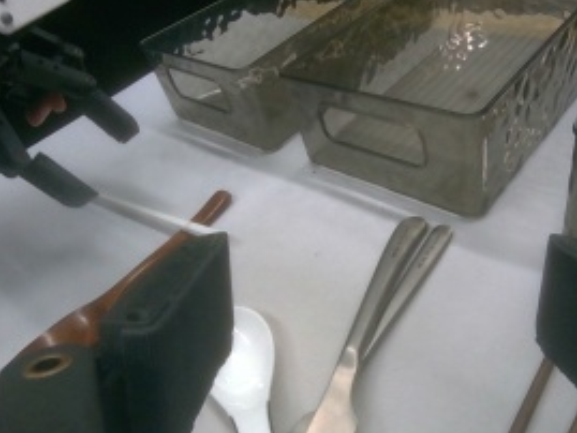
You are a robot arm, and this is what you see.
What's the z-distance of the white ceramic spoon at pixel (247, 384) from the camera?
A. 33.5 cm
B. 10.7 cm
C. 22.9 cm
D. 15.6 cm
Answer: C
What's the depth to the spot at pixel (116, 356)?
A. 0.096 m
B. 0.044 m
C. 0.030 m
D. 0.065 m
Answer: D
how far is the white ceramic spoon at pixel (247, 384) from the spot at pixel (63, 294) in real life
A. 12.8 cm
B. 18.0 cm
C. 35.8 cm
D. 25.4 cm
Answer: B
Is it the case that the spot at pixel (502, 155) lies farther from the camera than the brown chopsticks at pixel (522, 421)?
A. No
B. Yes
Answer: B
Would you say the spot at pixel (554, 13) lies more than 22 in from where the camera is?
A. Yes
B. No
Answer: B
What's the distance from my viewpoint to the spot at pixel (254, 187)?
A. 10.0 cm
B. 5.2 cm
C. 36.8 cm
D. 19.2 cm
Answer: C
